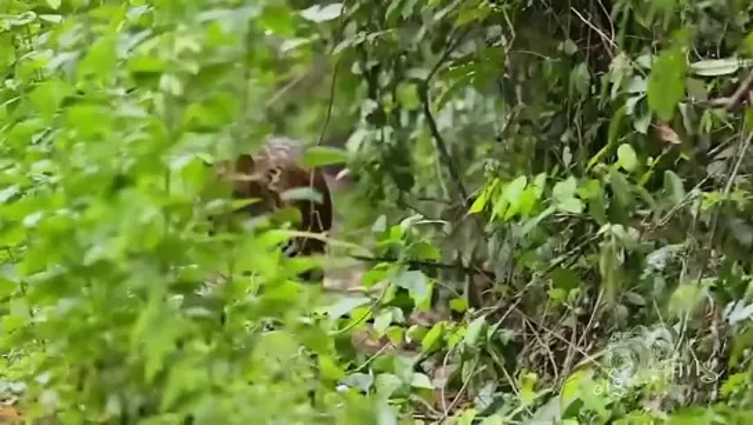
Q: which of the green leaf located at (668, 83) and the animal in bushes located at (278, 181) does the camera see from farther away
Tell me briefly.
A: The farther one is the animal in bushes.
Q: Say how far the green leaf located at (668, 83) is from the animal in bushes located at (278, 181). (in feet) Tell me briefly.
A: Just about 5.4 ft.
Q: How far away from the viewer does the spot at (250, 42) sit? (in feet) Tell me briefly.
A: It's about 12.1 ft away.
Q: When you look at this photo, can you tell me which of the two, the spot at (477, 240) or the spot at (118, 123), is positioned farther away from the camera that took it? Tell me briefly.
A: The spot at (477, 240) is more distant.
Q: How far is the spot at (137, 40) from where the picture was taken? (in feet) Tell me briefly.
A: The spot at (137, 40) sits about 12.6 ft away.
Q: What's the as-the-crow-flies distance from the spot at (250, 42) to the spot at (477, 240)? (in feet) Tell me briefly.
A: Close to 6.5 ft.
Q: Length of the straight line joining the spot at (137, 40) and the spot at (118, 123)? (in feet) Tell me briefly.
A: Roughly 0.7 ft.
